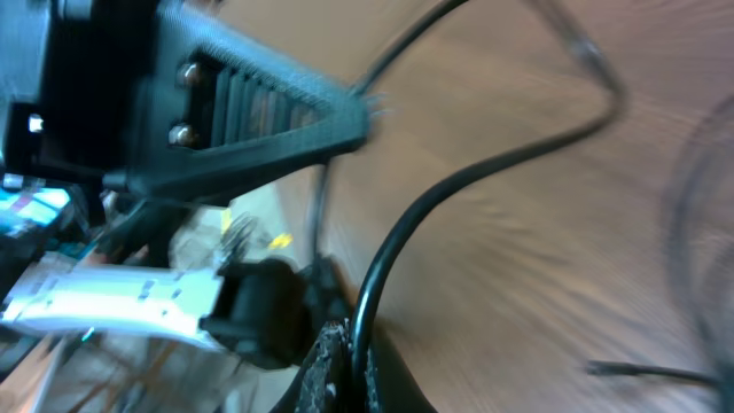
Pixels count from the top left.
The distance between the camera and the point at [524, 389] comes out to 11.3 in.
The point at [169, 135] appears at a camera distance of 4.7 in.
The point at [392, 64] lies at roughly 29.3 in from the camera.
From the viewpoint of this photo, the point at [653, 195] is 11.8 in away.
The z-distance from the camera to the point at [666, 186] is 11.7 in.
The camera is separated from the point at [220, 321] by 11.9 in.
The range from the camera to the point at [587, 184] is 13.4 in.
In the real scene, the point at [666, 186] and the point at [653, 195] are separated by 0.5 in, point to point.
